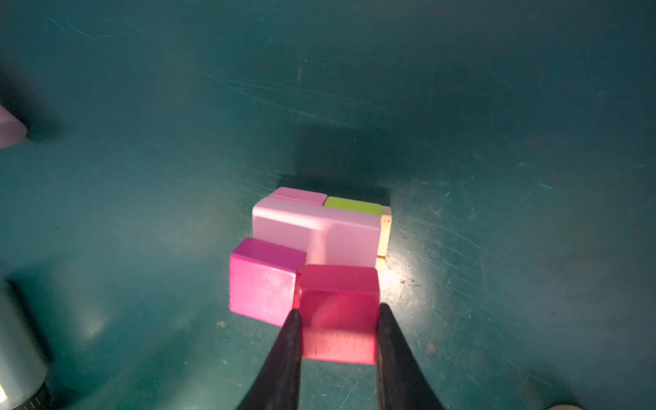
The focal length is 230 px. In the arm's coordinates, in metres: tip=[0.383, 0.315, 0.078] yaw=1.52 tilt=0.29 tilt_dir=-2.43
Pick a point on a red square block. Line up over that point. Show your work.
Red square block: pixel (339, 319)
Going straight down, the gripper lands at: (327, 320)
Gap right in the picture ≈ 0.007 m
Gap up in the picture ≈ 0.007 m
Picture right, in the arm's axes = (cos(yaw), sin(yaw)) = (cos(1.52), sin(1.52)) = (0.051, 0.999)
Picture up, in the arm's axes = (-sin(yaw), cos(yaw)) = (-0.999, 0.051)
Move = gap right × picture right + gap up × picture up = 0.007 × (0.051, 0.999) + 0.007 × (-0.999, 0.051) = (-0.007, 0.007) m
Goal = tip + move = (0.383, 0.315) + (-0.007, 0.007) = (0.376, 0.322) m
Distance to move = √((-0.007)² + 0.007²) = 0.010 m
Lined up already (within 0.02 m)? 0.010 < 0.02, so yes
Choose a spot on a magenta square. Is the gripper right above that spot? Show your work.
Magenta square: pixel (264, 280)
Going straight down, the gripper lands at: (327, 320)
Gap right in the picture ≈ -0.028 m
Gap up in the picture ≈ 0.012 m
Picture right, in the arm's axes = (cos(yaw), sin(yaw)) = (cos(1.52), sin(1.52)) = (0.051, 0.999)
Picture up, in the arm's axes = (-sin(yaw), cos(yaw)) = (-0.999, 0.051)
Move = gap right × picture right + gap up × picture up = -0.028 × (0.051, 0.999) + 0.012 × (-0.999, 0.051) = (-0.013, -0.027) m
Goal = tip + move = (0.383, 0.315) + (-0.013, -0.027) = (0.370, 0.288) m
Distance to move = √((-0.013)² + (-0.027)²) = 0.030 m
Lined up (within 0.02 m)? 0.030 ≥ 0.02, so no
